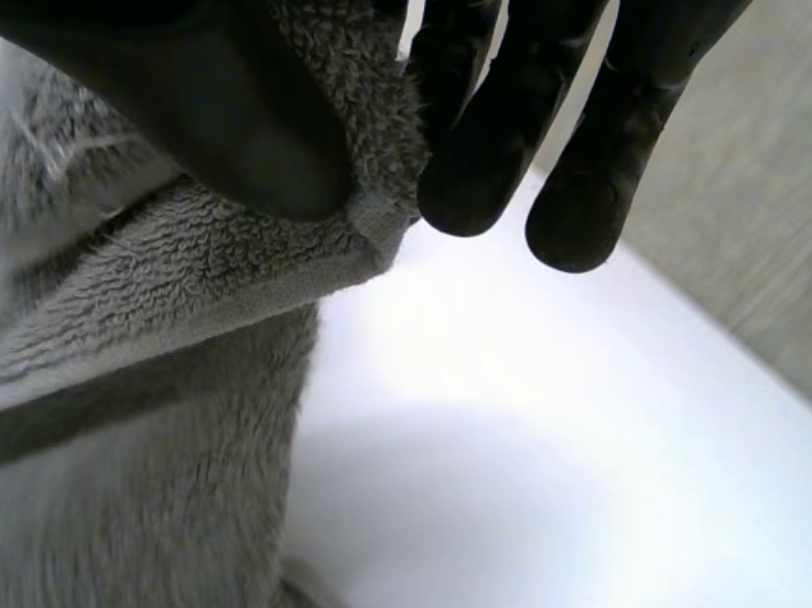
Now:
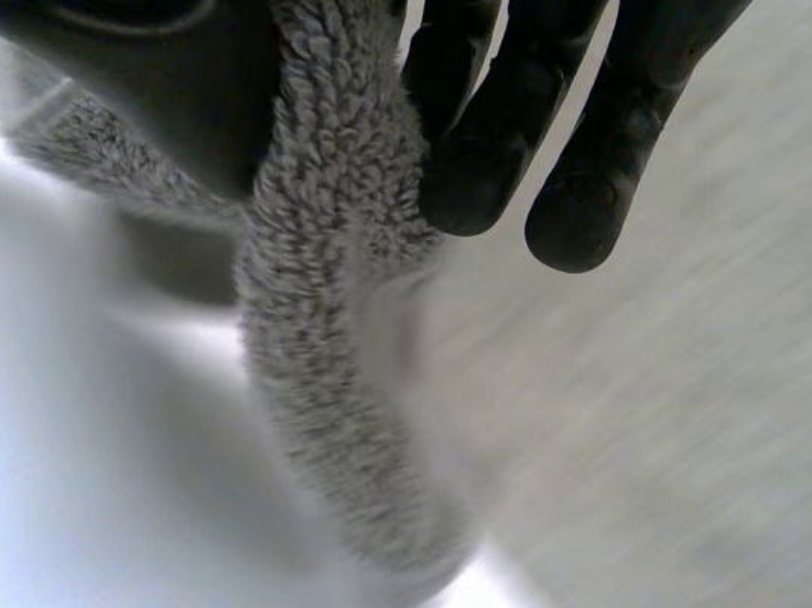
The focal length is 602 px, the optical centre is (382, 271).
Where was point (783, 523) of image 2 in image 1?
out of view
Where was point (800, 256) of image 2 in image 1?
out of view
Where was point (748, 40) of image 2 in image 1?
out of view
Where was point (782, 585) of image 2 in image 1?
out of view
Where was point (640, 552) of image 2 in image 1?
out of view
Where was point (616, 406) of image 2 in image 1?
out of view
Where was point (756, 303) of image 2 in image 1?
out of view
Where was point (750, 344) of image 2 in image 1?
out of view
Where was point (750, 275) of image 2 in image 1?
out of view
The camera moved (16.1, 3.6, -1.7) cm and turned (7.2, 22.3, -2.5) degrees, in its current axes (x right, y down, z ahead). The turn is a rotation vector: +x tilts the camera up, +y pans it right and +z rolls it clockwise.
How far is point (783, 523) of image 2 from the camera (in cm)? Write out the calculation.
Match in image 1: out of view, so can't triangulate
Depth by eye ≈ 47.2 cm
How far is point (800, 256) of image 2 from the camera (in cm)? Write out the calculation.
Match in image 1: out of view, so can't triangulate
Depth by eye ≈ 48.2 cm
